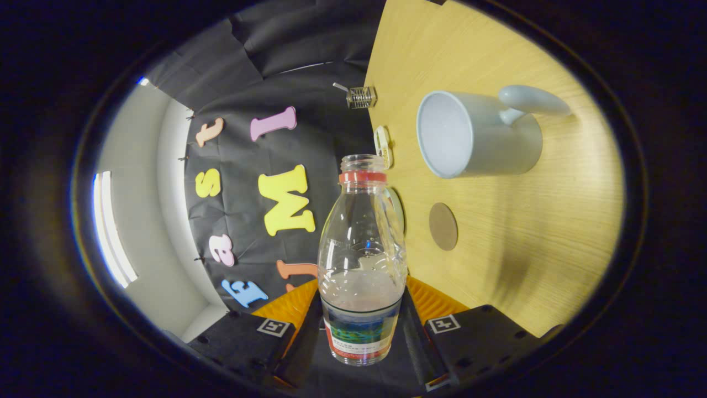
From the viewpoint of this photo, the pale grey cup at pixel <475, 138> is 8.2 centimetres away.
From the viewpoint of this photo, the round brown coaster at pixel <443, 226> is 31.3 centimetres away.
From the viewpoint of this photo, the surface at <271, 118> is 77.6 centimetres away.
